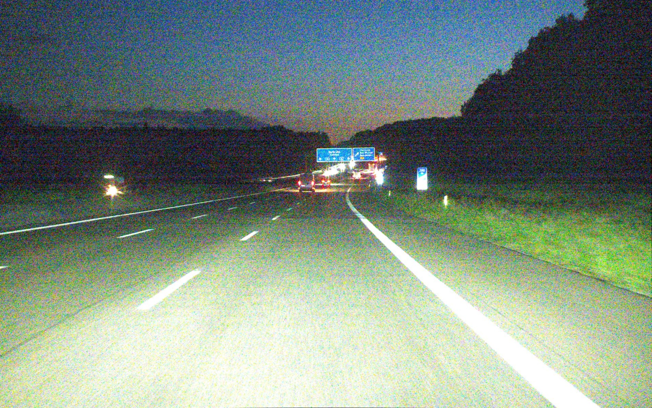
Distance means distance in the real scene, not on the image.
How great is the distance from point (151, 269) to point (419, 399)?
13.2 m

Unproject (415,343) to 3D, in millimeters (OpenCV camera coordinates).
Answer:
(915, 1430, 11637)

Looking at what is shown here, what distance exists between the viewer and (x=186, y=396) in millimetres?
8505

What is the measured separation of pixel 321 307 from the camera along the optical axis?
14888mm

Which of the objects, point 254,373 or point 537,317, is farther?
point 537,317

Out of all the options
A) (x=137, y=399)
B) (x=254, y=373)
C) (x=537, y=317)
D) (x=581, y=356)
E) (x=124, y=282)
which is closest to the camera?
(x=137, y=399)

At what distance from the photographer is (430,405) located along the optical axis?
8.31m

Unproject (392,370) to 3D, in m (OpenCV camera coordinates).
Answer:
(0.58, 1.42, 9.77)

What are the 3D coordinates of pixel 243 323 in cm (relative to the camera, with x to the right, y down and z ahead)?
(-91, 139, 1321)

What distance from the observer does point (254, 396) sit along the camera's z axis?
8.57 m

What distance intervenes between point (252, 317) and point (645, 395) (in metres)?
5.88

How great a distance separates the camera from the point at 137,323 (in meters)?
13.0

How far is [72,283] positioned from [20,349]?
7.22 m

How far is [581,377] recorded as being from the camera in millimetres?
9580

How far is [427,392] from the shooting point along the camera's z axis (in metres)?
8.87

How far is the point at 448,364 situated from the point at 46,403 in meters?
3.69

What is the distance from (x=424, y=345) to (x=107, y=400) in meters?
4.02

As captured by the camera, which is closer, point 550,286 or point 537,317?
point 537,317

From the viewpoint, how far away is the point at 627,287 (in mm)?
18297

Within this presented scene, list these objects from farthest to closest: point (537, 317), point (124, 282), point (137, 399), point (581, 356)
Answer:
1. point (124, 282)
2. point (537, 317)
3. point (581, 356)
4. point (137, 399)

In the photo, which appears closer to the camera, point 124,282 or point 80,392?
point 80,392

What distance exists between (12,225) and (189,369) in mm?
29458

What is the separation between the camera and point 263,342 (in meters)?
11.5
